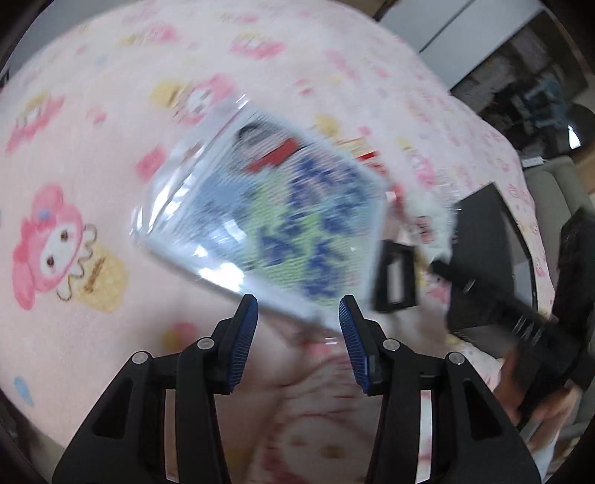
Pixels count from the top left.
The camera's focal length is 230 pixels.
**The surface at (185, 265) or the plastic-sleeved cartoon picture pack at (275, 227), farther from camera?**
the plastic-sleeved cartoon picture pack at (275, 227)

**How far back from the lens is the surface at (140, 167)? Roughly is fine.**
148 millimeters

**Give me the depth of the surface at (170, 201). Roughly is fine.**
148 millimeters

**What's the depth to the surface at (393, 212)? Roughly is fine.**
248 millimeters

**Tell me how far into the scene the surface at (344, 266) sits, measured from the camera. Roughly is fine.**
179 millimeters

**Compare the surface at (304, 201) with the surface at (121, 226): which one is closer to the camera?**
the surface at (121, 226)

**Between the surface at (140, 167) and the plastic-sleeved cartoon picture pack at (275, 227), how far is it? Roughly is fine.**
123 millimeters

